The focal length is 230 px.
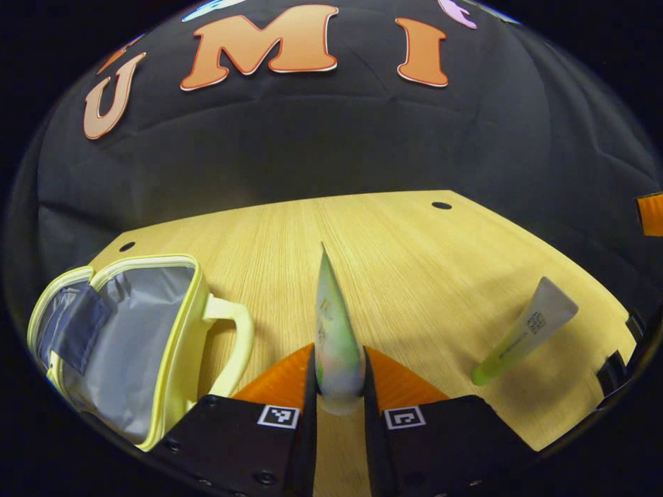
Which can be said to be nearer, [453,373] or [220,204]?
[453,373]

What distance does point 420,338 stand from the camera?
0.193m

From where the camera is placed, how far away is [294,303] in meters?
0.255

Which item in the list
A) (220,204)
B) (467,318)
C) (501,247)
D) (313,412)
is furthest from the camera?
(220,204)

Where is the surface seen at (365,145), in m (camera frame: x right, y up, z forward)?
(0.084, 0.301, 0.521)

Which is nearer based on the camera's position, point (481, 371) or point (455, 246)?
point (481, 371)

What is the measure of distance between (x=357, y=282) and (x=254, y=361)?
164 millimetres

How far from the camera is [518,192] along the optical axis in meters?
0.645

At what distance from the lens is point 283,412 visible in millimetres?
61

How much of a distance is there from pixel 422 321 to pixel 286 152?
1.641 ft

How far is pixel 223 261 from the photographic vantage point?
0.348 metres

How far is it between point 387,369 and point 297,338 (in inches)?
5.01

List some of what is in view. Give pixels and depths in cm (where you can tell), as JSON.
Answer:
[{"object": "green-and-white tube", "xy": [336, 333], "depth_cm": 10.6}, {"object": "yellow suitcase", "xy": [122, 340]}]

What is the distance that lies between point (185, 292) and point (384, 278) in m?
0.266

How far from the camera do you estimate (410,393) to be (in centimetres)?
7.8

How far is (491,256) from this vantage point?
31.3cm

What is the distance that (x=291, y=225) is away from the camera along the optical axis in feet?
1.481

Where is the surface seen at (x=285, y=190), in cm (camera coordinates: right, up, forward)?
(-12.2, 17.3, 56.9)
